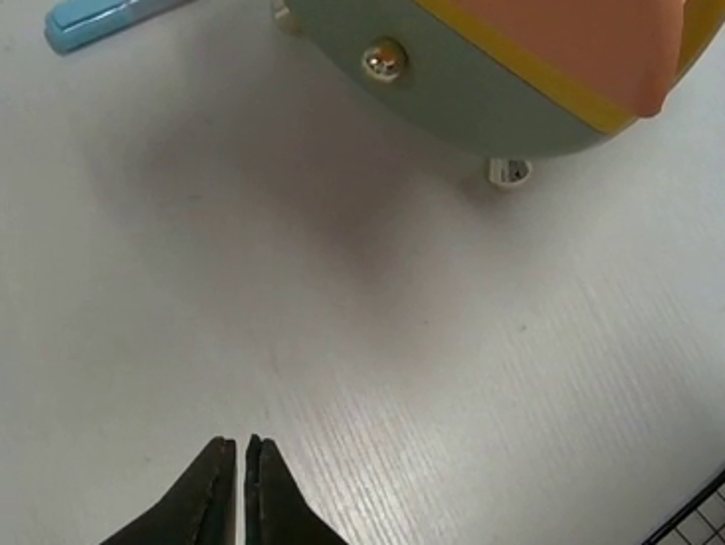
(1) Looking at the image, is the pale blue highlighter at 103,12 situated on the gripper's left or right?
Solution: left
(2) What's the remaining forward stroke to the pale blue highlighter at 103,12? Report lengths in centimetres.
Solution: 35.3
